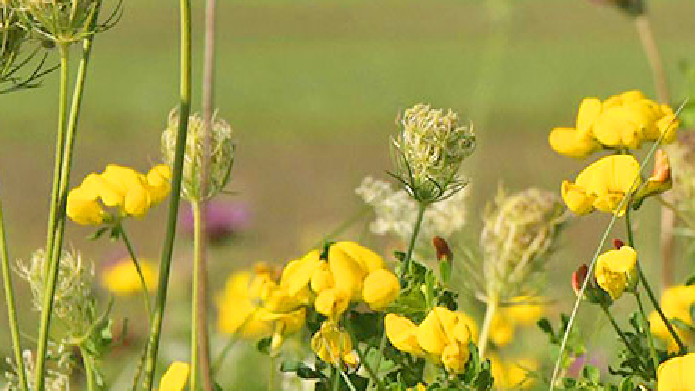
- the yellow flower @ (616,125) longest dimension: 31 mm.
